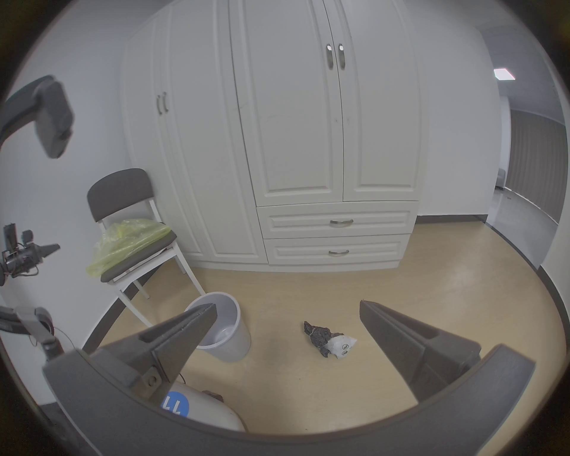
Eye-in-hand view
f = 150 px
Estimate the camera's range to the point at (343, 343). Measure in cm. 46.3 cm
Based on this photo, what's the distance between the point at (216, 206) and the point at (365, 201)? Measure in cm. 71.5 cm
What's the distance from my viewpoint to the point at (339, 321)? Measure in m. 0.611 m
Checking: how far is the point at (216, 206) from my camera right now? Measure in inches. 29.1 in
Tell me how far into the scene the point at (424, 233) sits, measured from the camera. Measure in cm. 105.9 cm
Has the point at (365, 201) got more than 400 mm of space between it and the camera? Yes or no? yes
